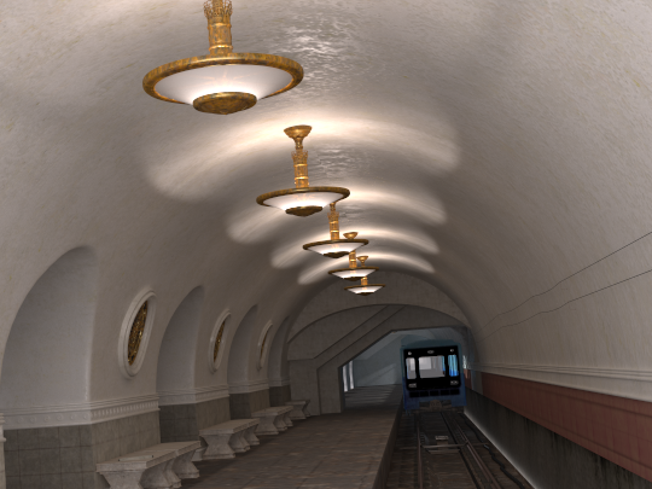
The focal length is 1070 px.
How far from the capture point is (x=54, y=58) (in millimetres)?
7306

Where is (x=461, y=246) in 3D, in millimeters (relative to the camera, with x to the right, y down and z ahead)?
(2257, 49, 18188)

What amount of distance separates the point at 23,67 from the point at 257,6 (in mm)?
1703

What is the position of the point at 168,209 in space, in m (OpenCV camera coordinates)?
(-1.85, -0.41, 12.48)

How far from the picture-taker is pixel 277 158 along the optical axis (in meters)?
12.9

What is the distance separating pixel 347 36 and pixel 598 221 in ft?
8.28

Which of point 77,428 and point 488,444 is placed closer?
point 77,428

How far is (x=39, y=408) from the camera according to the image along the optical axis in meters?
12.2

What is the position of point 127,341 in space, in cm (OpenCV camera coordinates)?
(-250, 122, 1331)

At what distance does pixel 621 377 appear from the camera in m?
9.78

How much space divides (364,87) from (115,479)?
5.51 meters

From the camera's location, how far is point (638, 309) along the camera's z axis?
28.6 ft

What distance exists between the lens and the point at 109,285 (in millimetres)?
12206

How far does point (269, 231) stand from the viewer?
17740mm

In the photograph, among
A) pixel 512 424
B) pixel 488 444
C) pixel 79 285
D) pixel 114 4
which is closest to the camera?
pixel 114 4

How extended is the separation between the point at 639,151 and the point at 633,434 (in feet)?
12.2

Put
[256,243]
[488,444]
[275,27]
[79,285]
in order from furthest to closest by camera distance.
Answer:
[488,444], [256,243], [79,285], [275,27]

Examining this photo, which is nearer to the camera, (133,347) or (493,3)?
(493,3)

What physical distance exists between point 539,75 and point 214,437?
40.0 feet

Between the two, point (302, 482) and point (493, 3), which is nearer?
point (493, 3)

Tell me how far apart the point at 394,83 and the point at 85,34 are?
3.12 metres

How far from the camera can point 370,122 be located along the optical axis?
1123 centimetres

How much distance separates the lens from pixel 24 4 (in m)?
6.41
